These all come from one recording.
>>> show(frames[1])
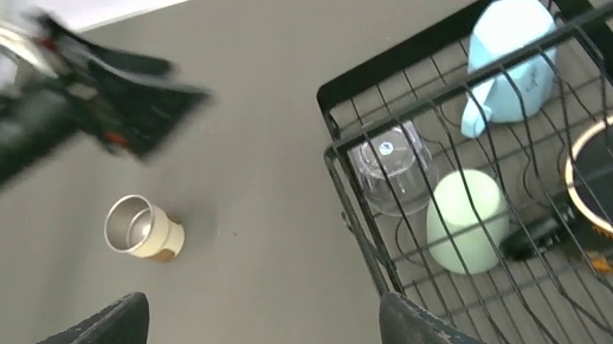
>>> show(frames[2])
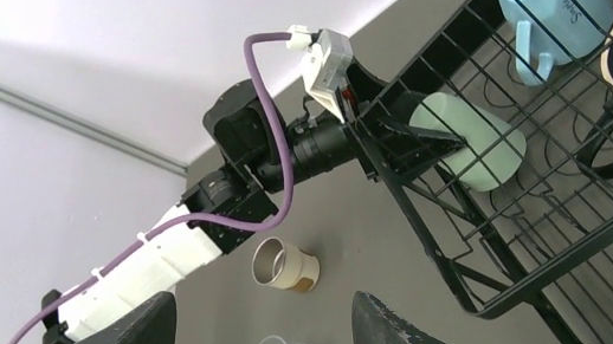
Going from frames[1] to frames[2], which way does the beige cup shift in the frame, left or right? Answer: right
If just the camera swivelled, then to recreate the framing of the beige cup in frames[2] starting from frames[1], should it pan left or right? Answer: left
